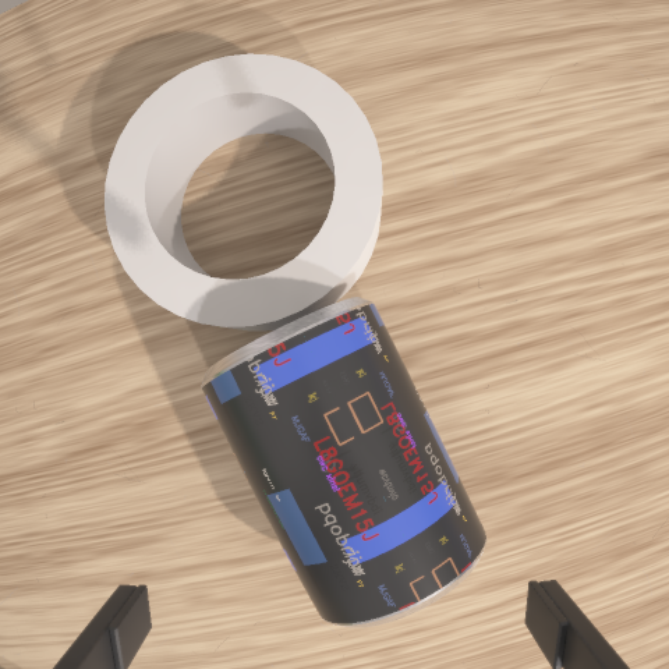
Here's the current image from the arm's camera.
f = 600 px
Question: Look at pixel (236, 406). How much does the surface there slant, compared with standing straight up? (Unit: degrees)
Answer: 54

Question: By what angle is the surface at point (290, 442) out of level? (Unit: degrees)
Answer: 14

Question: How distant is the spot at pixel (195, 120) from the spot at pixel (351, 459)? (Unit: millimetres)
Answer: 151

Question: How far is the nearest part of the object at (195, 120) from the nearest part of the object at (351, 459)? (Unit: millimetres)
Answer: 4

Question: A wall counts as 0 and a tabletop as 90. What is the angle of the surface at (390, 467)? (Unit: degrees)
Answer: 63

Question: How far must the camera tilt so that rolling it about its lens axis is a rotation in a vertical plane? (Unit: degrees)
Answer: 86

